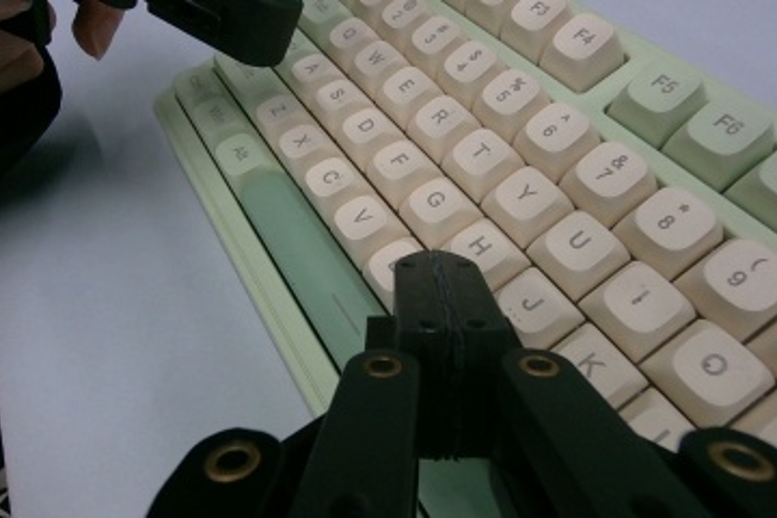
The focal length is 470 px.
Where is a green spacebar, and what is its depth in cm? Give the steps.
Position in the image: (337, 301)
Edge pixels: (285, 278), (337, 246)
Size in the image = sqrt((337 - 285)^2 + (278 - 246)^2) = 61 px
Physical size: about 1.7 cm
Distance from the camera = focal length * physical size / size in the image = 470 * 1.7 / 61 = 13.1 cm
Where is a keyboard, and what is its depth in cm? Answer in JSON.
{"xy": [484, 130], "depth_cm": 13.6}
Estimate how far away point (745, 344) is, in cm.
9.9
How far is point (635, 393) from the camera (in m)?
0.097
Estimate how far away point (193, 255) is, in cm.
17.5
